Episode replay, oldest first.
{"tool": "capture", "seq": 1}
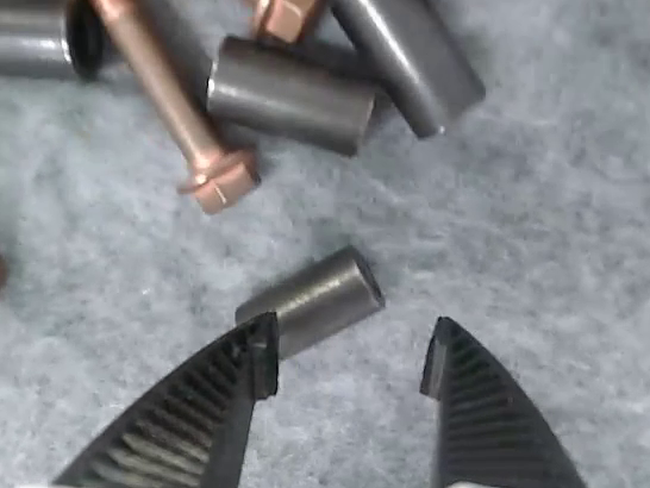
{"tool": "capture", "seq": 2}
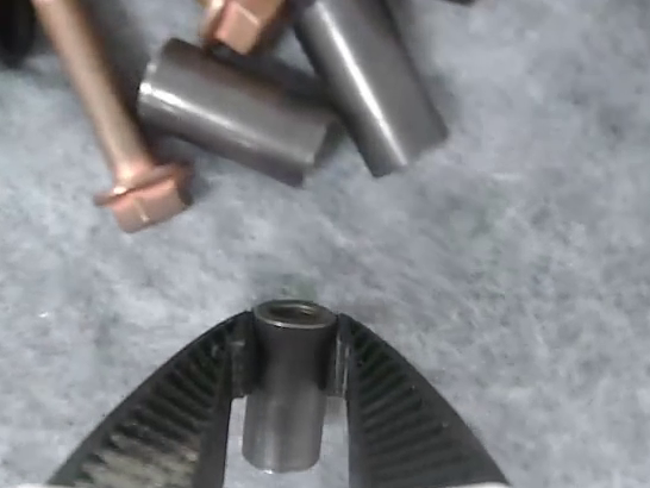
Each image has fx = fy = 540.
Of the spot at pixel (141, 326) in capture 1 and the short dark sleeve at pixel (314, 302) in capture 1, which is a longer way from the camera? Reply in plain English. Farther: the spot at pixel (141, 326) in capture 1
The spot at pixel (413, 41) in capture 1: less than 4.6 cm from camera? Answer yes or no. no
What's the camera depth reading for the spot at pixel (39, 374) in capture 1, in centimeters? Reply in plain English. Roughly 15.2 cm.
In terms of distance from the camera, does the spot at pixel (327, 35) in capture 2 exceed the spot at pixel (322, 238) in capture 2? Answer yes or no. no
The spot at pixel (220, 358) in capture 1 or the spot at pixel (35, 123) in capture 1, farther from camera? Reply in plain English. The spot at pixel (35, 123) in capture 1, it's more distant.
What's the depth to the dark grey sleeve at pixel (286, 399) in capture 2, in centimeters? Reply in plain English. 11.4 cm or so.
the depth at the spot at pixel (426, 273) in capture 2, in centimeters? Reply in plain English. Depth: 12.4 cm.
